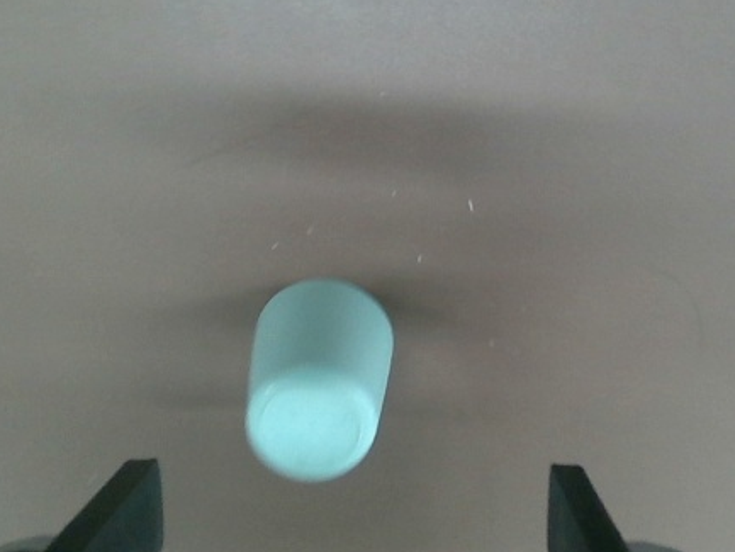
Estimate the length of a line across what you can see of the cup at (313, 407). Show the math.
Actual span: about 10.3 cm
Edge pixels: (303, 482), (332, 280)
Span in the image = sqrt((332 - 303)^2 + (482 - 280)^2) = 204 px
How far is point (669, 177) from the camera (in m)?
0.346
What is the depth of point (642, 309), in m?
0.368
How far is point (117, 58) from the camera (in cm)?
31.5
